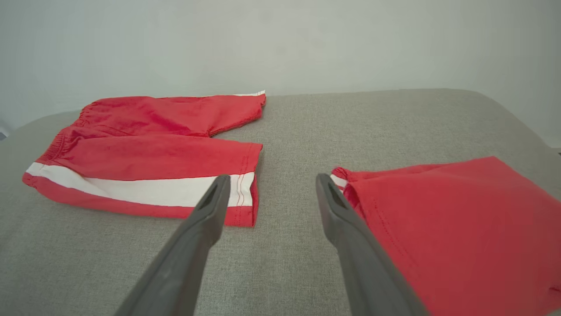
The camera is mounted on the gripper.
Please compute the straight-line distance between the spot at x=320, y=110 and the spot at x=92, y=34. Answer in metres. 0.593 m
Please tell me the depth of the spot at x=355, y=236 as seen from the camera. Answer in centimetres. 7.2 cm
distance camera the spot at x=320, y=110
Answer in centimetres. 36.5 cm
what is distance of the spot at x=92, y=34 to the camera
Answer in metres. 0.508 m
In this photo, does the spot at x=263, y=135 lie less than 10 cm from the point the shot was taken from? no
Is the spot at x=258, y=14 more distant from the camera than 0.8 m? no
